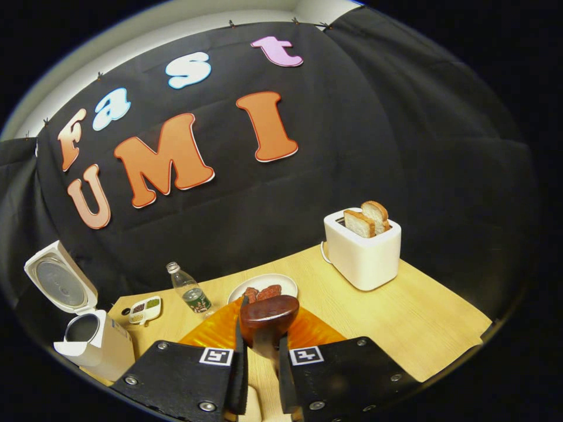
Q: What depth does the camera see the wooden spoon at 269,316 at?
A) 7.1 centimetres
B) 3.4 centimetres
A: A)
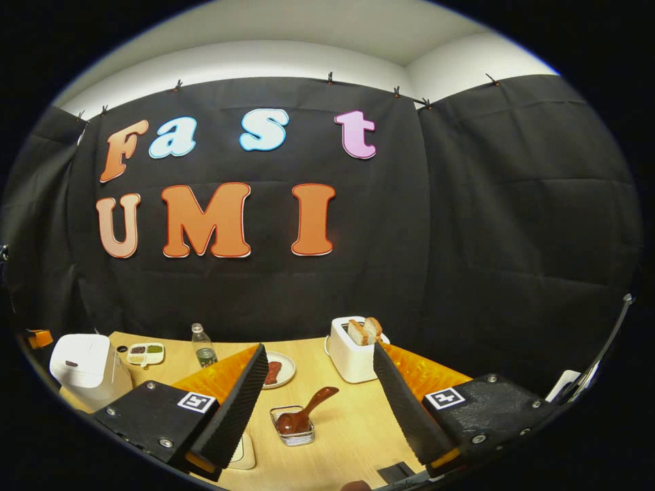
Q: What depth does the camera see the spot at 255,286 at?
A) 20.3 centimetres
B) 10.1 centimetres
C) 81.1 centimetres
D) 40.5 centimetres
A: C)
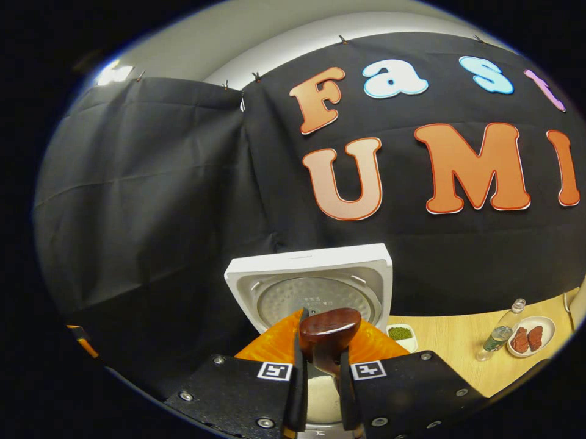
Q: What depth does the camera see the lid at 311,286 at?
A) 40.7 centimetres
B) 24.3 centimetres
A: B)
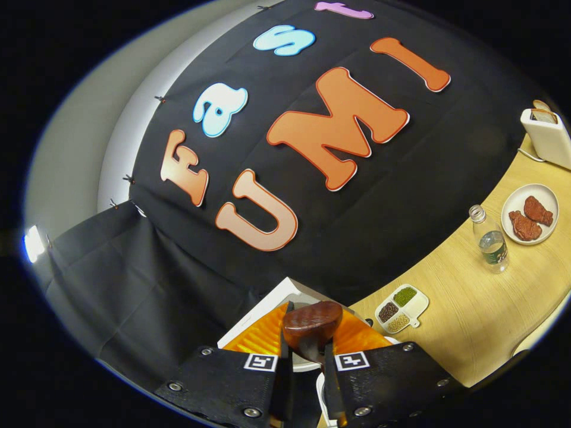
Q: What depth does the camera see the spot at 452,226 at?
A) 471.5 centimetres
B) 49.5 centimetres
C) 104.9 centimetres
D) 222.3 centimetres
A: B)
